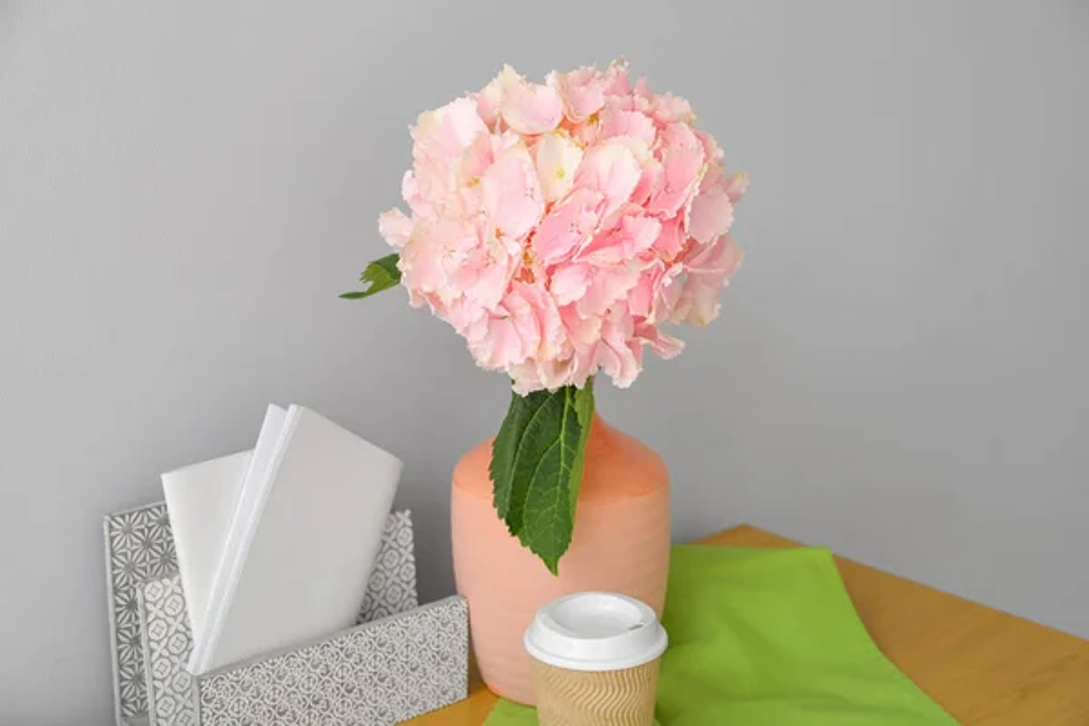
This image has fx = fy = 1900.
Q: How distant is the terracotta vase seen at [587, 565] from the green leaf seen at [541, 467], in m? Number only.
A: 0.09
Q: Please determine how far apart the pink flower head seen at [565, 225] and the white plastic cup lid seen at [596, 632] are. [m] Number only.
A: 0.26
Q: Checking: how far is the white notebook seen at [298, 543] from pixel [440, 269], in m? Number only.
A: 0.21
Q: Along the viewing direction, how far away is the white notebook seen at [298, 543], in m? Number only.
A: 1.27
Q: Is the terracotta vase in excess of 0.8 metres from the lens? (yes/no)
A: yes
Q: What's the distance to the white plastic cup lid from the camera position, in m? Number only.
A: 1.19
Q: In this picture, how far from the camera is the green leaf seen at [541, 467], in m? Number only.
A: 1.27
